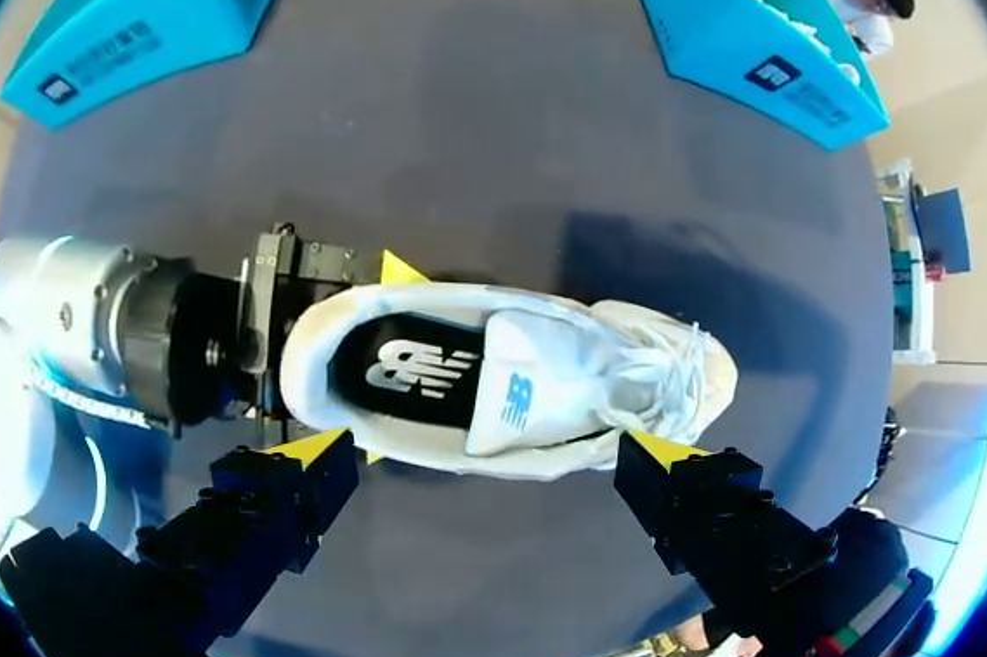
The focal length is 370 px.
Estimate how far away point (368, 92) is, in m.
0.239
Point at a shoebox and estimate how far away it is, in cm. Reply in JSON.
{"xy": [715, 39], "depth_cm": 21.7}
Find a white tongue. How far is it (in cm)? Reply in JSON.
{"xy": [542, 385], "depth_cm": 15.5}
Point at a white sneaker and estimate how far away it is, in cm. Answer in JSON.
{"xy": [450, 377], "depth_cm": 20.2}
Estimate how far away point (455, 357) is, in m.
0.203
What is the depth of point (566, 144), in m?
0.264
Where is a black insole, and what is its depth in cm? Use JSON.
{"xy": [411, 368], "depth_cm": 19.6}
